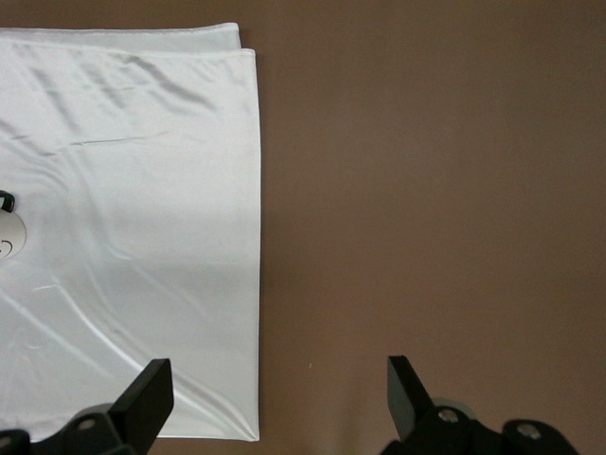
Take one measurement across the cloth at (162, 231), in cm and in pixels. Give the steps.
Actual size ≈ 39.1 cm
Opposite edges: (27, 231), (258, 231)
Apparent size = 258 - 27 = 231 px
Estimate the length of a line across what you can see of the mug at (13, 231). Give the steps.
Actual size ≈ 9.8 cm
Opposite edges: (13, 196), (13, 255)
Apparent size = 255 - 196 = 59 px
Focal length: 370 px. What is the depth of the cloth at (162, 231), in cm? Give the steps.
Distance from the camera = focal length * actual size / apparent size = 370 * 39.1 / 231 = 62.6 cm
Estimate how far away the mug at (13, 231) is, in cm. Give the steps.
Distance from the camera = focal length * actual size / apparent size = 370 * 9.8 / 59 = 61.5 cm
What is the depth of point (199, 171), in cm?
60.0
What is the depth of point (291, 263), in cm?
62.5
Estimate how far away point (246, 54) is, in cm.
56.7
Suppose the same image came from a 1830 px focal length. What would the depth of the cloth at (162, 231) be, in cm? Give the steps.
Distance from the camera = focal length * actual size / apparent size = 1830 * 39.1 / 231 = 309.8 cm
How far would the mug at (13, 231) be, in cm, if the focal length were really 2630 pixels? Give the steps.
Distance from the camera = focal length * actual size / apparent size = 2630 * 9.8 / 59 = 436.8 cm
